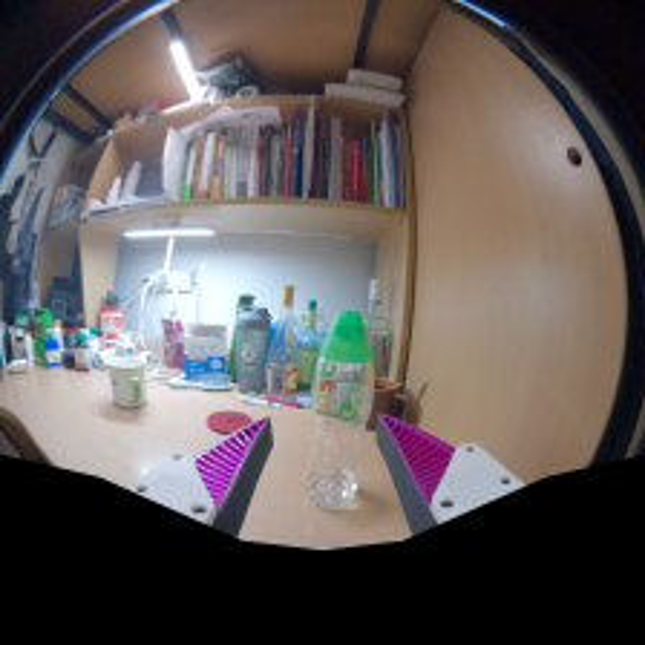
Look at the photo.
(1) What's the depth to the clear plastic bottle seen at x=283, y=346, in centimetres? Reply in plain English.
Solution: Approximately 58.9 centimeters.
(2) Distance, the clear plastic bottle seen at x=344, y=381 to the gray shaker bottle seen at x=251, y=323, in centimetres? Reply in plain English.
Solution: Estimated: 40.5 centimeters.
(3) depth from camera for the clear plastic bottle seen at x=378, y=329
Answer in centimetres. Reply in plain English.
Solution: It's roughly 59.9 centimeters from the lens.
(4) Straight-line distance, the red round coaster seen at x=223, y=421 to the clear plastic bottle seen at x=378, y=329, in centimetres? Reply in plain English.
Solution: Approximately 40.5 centimeters.
